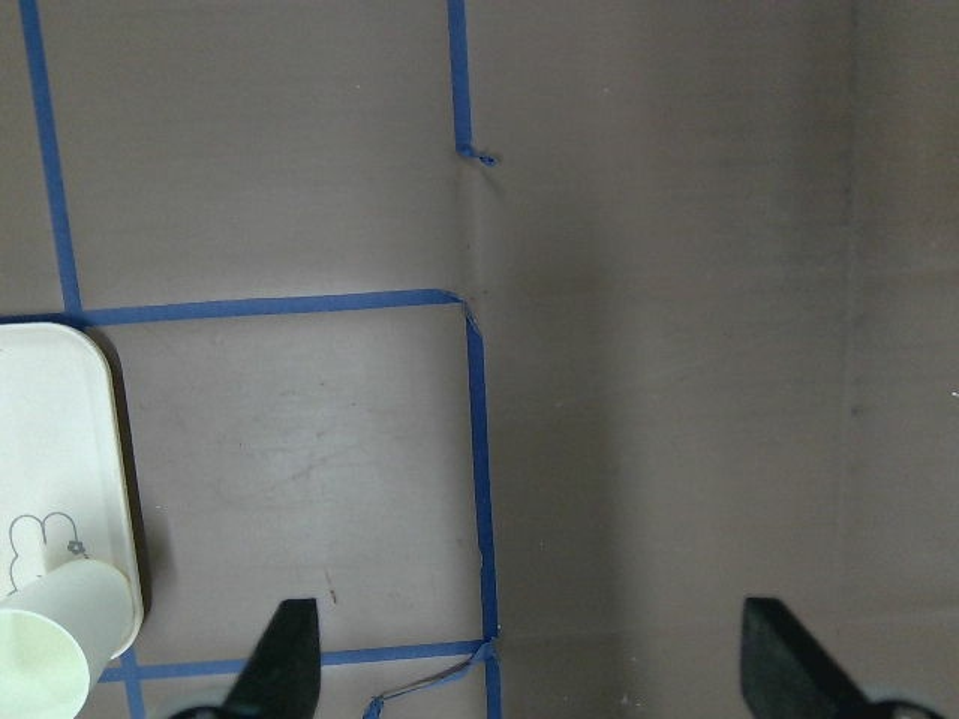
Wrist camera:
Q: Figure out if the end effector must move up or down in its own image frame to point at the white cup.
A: Down
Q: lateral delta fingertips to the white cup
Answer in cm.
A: Left: 23.8 cm
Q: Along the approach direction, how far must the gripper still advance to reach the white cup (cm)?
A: 19.8 cm
